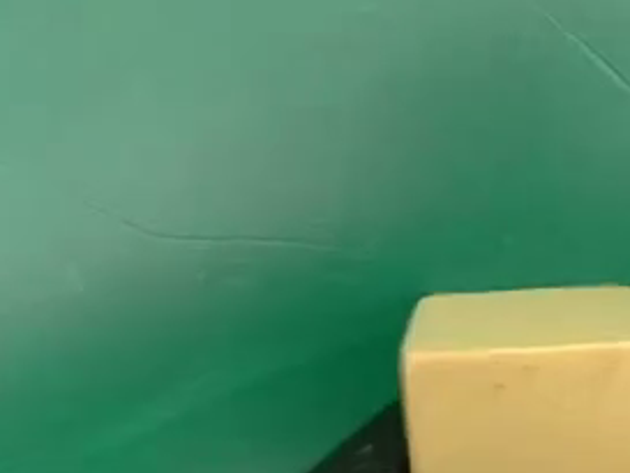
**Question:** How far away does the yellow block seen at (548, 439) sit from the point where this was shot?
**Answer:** 0.074 metres, roughly.

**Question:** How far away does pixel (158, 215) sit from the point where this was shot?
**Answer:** 0.103 metres, roughly.

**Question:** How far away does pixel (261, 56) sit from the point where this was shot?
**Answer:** 0.097 metres, roughly.

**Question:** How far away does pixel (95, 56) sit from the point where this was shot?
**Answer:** 0.101 metres, roughly.

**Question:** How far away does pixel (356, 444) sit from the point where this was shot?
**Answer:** 0.085 metres, roughly.

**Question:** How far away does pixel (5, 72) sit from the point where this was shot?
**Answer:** 0.104 metres, roughly.

